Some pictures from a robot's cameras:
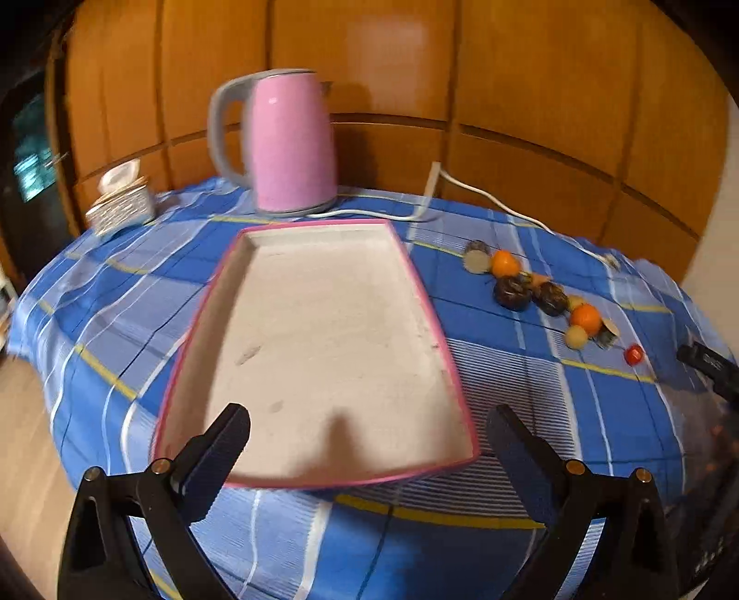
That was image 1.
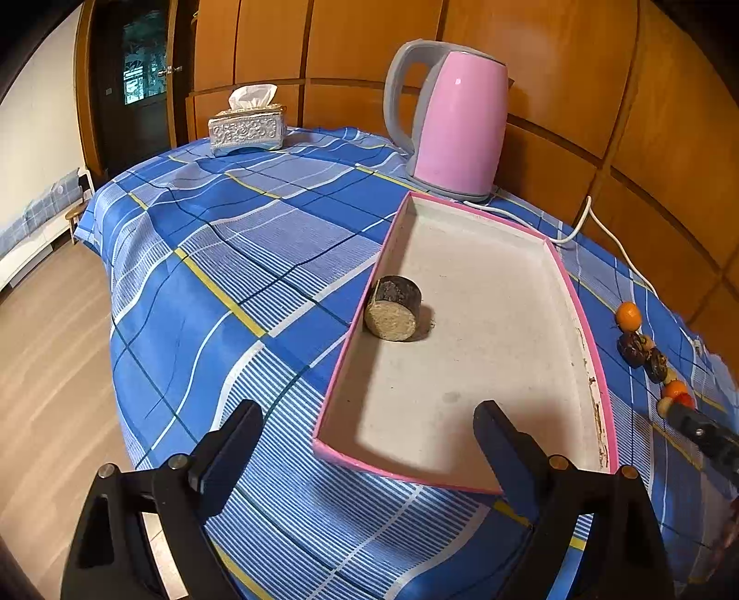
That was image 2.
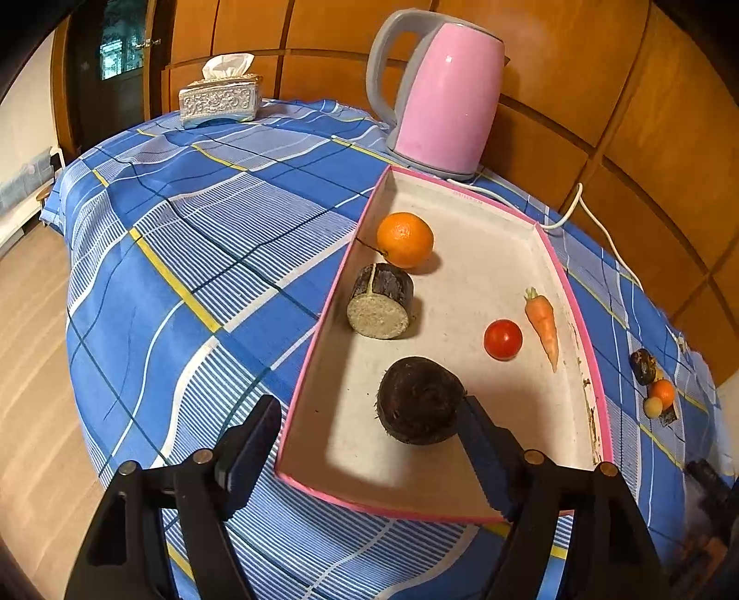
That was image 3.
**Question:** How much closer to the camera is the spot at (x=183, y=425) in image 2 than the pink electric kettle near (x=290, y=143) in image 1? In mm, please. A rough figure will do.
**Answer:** 156 mm

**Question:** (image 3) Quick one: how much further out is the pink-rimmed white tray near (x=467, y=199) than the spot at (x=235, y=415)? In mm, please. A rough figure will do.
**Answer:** about 150 mm

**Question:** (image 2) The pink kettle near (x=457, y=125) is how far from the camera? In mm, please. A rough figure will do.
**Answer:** about 307 mm

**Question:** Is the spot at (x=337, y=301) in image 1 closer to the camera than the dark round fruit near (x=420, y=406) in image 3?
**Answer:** no

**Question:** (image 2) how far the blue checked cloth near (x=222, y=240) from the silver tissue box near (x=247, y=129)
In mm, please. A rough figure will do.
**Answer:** about 400 mm

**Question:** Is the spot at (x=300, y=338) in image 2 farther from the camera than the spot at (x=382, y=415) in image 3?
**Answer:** yes

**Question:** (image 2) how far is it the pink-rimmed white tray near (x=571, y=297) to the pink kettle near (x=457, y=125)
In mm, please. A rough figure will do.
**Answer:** about 271 mm

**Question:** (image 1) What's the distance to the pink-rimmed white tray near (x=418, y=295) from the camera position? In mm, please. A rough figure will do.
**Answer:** about 237 mm

